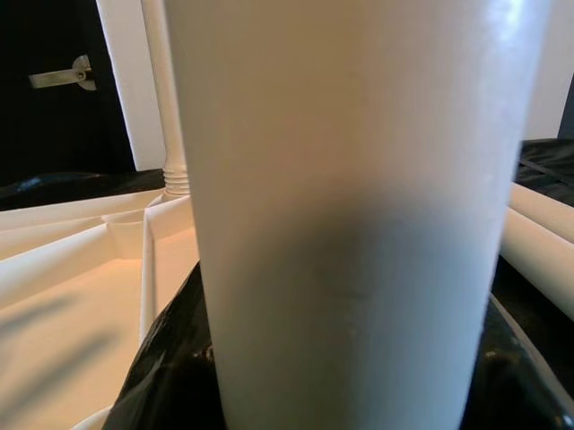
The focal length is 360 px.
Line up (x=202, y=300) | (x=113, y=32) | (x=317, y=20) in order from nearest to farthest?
(x=317, y=20) → (x=202, y=300) → (x=113, y=32)

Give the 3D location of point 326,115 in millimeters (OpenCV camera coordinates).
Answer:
(5, -13, 48)

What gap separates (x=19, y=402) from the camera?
17.7cm

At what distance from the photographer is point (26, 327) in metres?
0.23

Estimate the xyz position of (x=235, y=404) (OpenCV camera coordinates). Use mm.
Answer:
(-9, 33, 61)

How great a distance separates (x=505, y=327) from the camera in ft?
0.21

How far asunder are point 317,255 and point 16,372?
224mm

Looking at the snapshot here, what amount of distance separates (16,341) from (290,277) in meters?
0.24

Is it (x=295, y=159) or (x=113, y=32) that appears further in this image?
(x=113, y=32)

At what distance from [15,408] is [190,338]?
175 mm

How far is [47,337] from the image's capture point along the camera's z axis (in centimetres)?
22.3

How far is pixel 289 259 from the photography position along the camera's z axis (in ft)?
0.18

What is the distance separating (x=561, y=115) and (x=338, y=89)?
0.78 m

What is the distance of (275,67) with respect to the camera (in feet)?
0.16

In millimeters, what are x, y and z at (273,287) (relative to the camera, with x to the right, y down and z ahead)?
(-2, 12, 57)

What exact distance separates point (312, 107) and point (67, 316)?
0.842ft

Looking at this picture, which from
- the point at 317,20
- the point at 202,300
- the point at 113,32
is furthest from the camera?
the point at 113,32

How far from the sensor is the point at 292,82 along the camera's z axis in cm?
4.8

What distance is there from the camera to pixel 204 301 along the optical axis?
0.07 m

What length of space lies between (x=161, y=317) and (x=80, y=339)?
0.629 ft

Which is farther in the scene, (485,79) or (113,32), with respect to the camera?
(113,32)

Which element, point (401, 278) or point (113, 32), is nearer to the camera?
point (401, 278)

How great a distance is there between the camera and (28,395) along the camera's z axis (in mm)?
181
